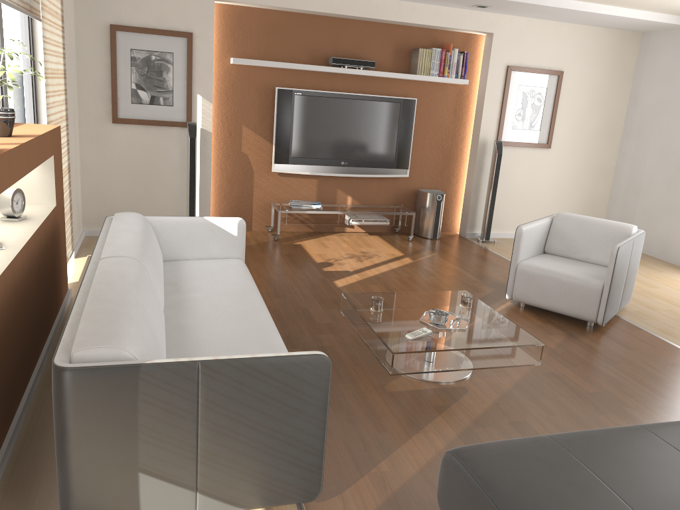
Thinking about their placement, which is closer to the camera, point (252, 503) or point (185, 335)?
point (252, 503)

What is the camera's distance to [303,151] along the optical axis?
637cm

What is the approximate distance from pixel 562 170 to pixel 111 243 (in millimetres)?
5763

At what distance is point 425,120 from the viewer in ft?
22.2

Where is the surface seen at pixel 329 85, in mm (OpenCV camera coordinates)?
(-118, -1827, 6343)

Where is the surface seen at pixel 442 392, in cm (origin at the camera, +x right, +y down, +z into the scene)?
(57, 76, 325)

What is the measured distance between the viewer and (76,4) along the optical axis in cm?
526

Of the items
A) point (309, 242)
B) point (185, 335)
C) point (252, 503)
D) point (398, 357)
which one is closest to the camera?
point (252, 503)

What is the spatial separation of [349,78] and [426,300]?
3.43 metres

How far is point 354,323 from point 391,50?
392cm

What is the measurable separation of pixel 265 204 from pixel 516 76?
3.18 m

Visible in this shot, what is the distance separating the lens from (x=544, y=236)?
4980 mm

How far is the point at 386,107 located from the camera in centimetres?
650

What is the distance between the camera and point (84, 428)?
1.89 m

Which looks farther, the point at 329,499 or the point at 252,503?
the point at 329,499

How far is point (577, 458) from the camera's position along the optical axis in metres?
2.11

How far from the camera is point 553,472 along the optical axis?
2020 millimetres

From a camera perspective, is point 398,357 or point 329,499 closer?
point 329,499

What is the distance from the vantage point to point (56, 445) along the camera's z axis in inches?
75.3

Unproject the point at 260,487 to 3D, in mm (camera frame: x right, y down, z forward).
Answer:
(-288, 843, 2138)

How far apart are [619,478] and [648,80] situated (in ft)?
20.4

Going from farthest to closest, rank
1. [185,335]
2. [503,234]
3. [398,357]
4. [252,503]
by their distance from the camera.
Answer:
[503,234], [398,357], [185,335], [252,503]

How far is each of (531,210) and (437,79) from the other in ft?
6.64
